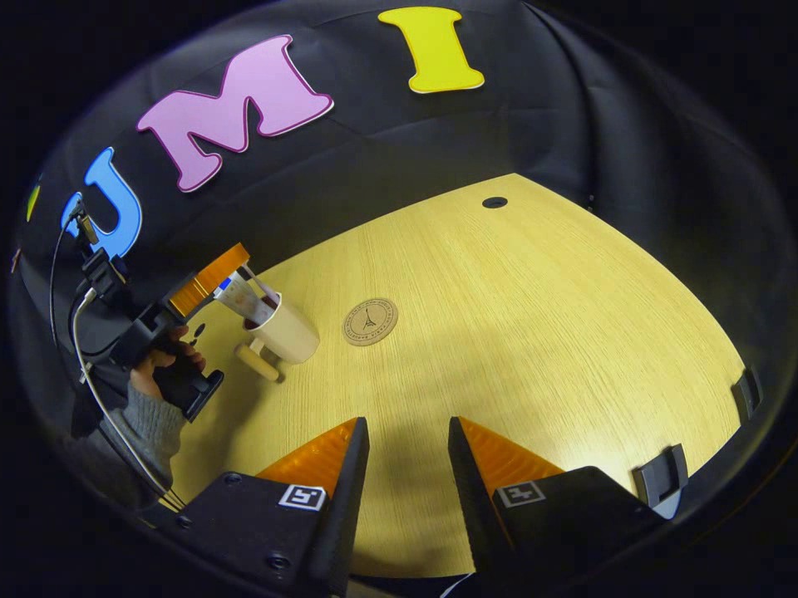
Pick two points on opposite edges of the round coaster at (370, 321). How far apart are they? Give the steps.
True span ≈ 9.2 cm
Opposite edges: (343, 335), (396, 309)
Apparent span = √((396 - 343)² + (335 - 309)²) = 59 px
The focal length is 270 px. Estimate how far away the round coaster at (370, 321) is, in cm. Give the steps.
Depth = focal length × true span / apparent span = 270 × 9.2 / 59 = 42.1 cm
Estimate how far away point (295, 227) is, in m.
0.575
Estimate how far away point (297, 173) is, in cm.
45.5
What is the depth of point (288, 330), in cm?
35.2
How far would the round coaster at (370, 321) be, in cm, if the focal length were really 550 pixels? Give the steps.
Depth = focal length × true span / apparent span = 550 × 9.2 / 59 = 85.8 cm
